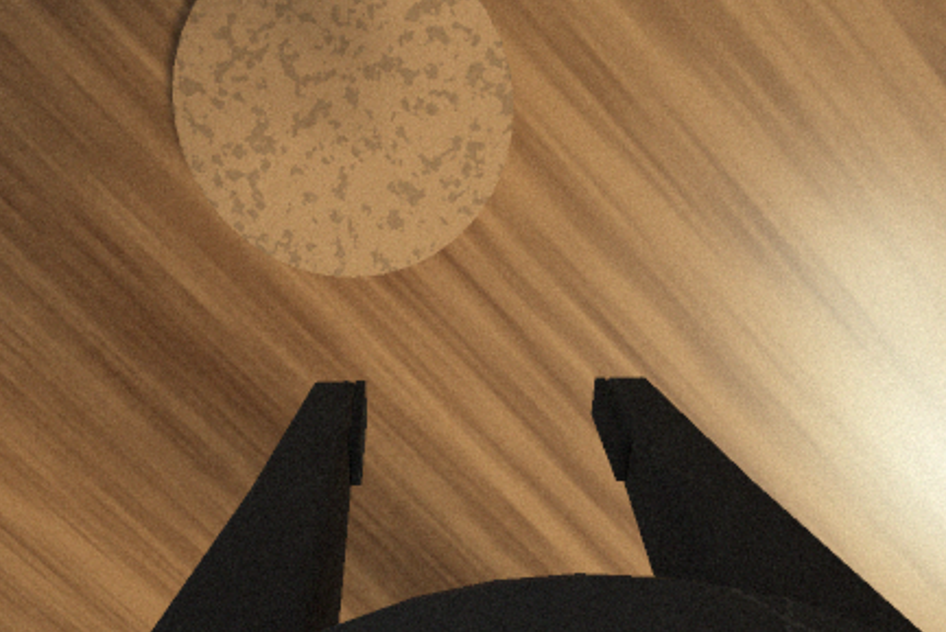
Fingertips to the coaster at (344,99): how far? about 0.103m
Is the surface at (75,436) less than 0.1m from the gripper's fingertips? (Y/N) N
